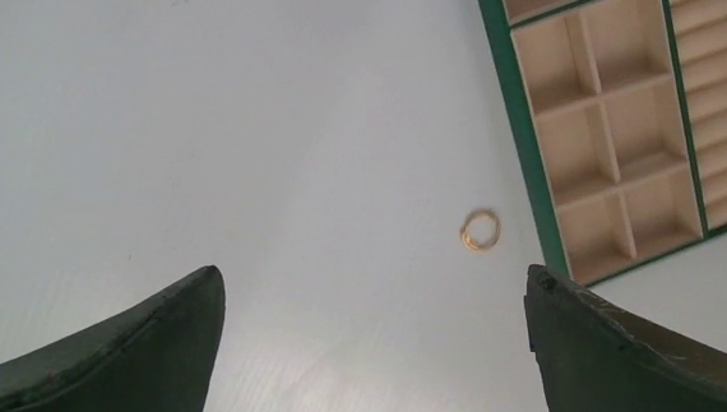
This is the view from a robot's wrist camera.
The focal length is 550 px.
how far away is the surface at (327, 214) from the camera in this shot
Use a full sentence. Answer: The estimated depth of the surface at (327, 214) from the camera is 11.6 inches.
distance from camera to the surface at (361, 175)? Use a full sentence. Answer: In camera coordinates, the surface at (361, 175) has a depth of 11.6 inches.
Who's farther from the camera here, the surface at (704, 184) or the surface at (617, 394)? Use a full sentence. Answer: Checking the surface at (704, 184) against the surface at (617, 394), the farther from the camera turns out to be the surface at (704, 184).
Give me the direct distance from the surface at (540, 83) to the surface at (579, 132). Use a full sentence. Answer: The direct distance between the surface at (540, 83) and the surface at (579, 132) works out to 1.4 inches.
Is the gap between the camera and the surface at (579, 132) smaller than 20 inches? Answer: yes
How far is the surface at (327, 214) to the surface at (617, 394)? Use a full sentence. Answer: The straight-line distance between the surface at (327, 214) and the surface at (617, 394) is 8.5 inches.
